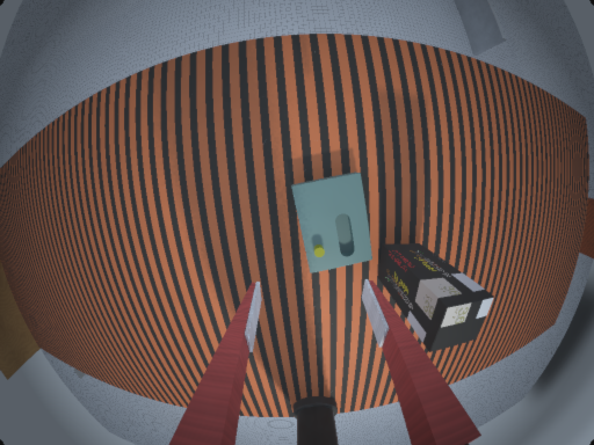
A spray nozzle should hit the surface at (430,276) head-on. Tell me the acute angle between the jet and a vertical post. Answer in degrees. ~90°.
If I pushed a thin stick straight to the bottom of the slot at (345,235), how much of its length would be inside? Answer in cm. ~1.1 cm.
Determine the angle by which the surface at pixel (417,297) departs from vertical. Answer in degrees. ~0°.
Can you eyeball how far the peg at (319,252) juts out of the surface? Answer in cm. ~1.1 cm.
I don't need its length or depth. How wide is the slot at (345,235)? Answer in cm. ~1.7 cm.
